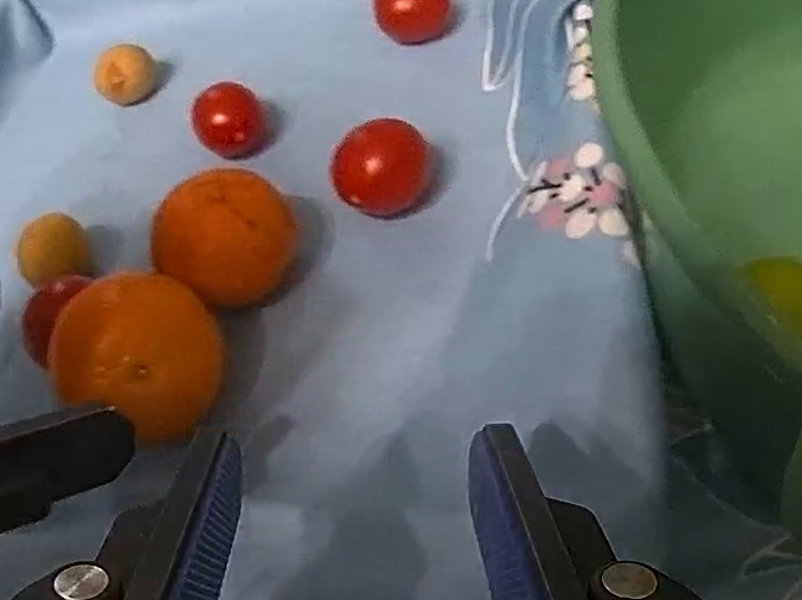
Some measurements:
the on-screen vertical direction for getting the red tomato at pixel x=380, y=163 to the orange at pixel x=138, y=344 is down
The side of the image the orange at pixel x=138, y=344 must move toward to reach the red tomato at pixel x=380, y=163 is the right.
